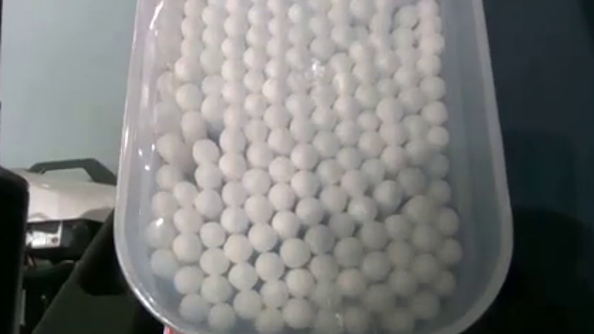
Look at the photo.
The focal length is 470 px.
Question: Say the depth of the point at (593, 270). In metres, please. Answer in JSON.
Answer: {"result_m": 0.155}

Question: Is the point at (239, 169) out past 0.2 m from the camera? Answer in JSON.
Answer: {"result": false}

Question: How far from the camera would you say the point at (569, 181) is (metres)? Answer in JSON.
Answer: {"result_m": 0.164}

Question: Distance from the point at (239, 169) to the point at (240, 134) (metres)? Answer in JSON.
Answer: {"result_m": 0.007}

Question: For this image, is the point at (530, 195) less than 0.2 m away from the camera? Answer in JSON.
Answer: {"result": true}

